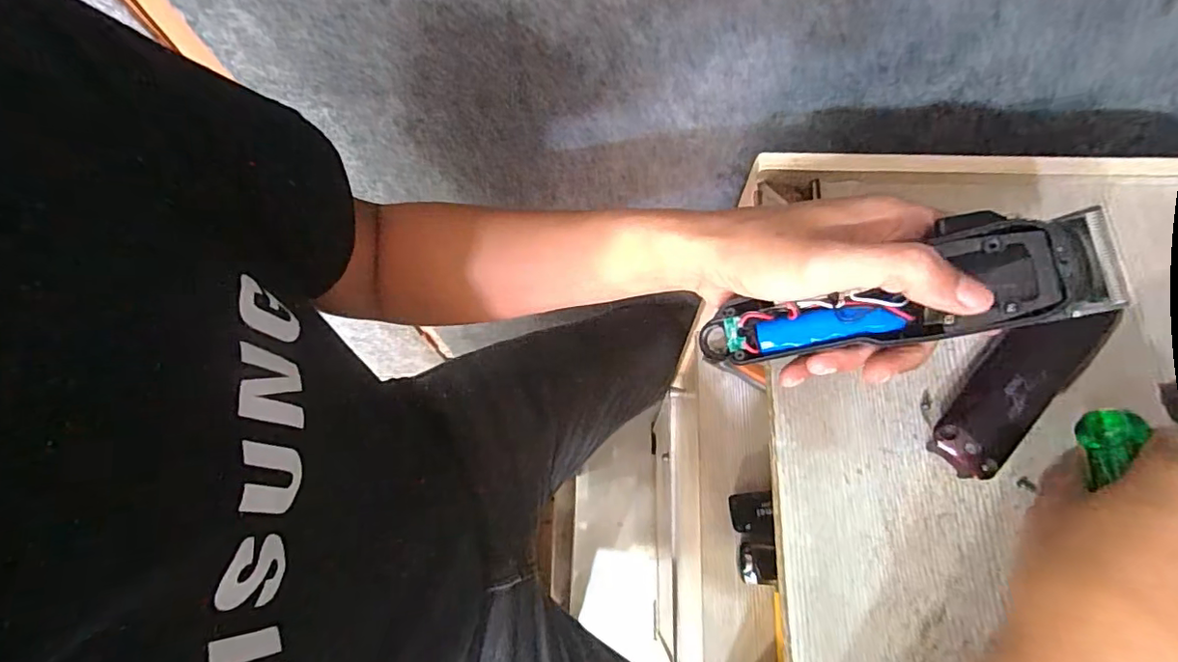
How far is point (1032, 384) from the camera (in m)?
0.28
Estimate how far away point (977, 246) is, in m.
0.26
